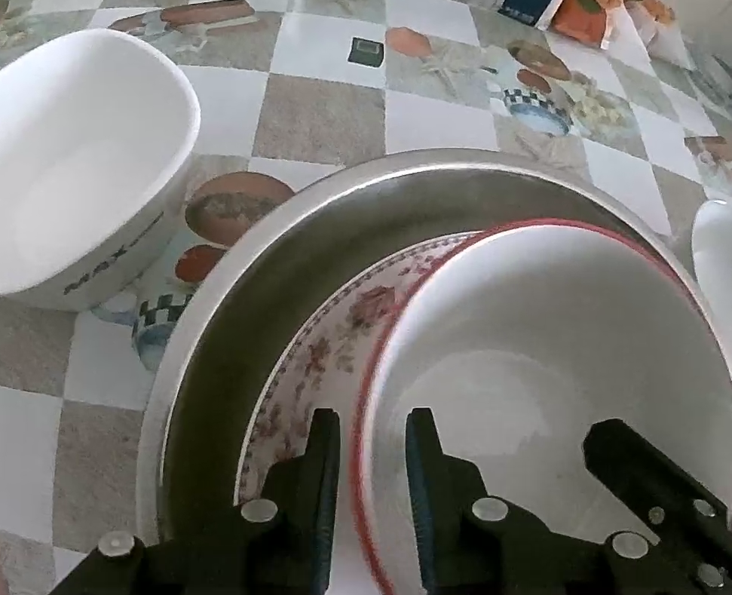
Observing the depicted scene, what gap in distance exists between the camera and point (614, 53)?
32.3 cm

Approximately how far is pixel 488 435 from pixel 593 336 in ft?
0.156

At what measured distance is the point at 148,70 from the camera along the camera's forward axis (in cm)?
15.0

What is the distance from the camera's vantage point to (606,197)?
171mm

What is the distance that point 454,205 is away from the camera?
6.19 inches

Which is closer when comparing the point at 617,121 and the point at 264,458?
the point at 264,458

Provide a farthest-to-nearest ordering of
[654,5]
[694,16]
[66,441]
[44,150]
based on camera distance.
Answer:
[694,16] → [654,5] → [44,150] → [66,441]

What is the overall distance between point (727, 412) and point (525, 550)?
0.089m

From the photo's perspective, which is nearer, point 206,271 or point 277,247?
point 277,247

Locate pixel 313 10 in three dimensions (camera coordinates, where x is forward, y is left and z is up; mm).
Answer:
(262, 35, 189)

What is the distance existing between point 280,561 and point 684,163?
38.3 centimetres

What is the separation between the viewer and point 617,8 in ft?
0.968

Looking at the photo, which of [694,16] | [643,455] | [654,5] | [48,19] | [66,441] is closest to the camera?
[643,455]

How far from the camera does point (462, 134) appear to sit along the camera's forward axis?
24.5 cm

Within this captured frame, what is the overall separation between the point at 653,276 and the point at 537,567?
0.090 m

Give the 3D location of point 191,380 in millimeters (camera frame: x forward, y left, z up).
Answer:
(113, 46, -21)

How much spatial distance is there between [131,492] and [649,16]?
528mm

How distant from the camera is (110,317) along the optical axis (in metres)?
0.172

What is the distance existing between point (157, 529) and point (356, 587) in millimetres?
63

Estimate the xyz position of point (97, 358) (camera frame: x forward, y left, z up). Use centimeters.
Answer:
(16.5, 10.9, -2.4)

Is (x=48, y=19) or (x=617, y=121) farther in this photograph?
(x=617, y=121)

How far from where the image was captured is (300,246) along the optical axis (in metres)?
0.135

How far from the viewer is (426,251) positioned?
0.473 feet
